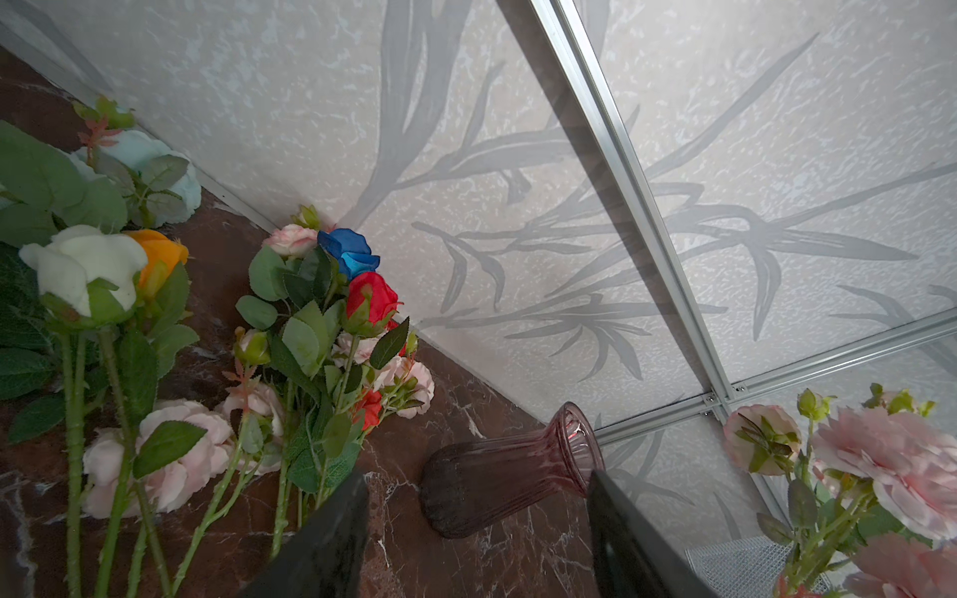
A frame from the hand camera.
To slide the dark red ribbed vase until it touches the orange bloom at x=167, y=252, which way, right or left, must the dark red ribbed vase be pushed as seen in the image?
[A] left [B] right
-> A
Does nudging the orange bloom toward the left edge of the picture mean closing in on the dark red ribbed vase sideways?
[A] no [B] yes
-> A
